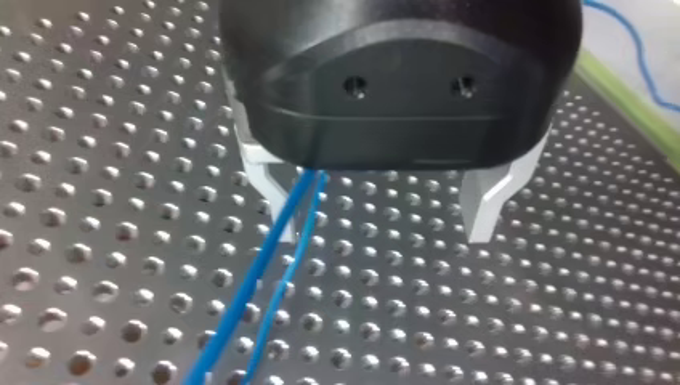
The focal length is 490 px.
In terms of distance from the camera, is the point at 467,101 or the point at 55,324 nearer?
the point at 467,101

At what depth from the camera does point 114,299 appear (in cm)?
19.2

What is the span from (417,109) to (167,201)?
172 mm

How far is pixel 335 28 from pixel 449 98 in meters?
0.021

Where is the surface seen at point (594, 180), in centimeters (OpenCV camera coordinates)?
(18.3, -2.0, 36.1)

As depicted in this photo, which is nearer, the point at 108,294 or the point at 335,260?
the point at 108,294

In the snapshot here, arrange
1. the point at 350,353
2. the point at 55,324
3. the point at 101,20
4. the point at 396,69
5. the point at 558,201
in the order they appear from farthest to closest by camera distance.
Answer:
the point at 558,201 → the point at 101,20 → the point at 350,353 → the point at 55,324 → the point at 396,69

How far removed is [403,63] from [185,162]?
0.190m

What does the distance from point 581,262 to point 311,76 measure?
282 millimetres

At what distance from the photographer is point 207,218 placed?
0.228 meters

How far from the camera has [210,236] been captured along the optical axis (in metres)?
0.222

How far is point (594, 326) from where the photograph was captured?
0.280m

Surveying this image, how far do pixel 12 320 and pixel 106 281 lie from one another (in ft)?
0.110

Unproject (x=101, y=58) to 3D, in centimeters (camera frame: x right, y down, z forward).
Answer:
(-12.7, -7.8, 25.5)

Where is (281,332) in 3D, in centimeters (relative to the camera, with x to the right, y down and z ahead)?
(-2.8, 5.4, 20.9)

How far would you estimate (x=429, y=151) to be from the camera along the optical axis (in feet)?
0.289

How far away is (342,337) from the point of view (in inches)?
8.61

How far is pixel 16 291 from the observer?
0.593 ft

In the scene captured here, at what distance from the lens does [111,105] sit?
0.244 metres

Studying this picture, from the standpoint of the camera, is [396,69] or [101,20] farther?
[101,20]

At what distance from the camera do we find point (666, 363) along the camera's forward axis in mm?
285

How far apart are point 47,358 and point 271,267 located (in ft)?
0.303

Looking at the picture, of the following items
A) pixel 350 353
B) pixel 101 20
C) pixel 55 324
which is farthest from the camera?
pixel 101 20
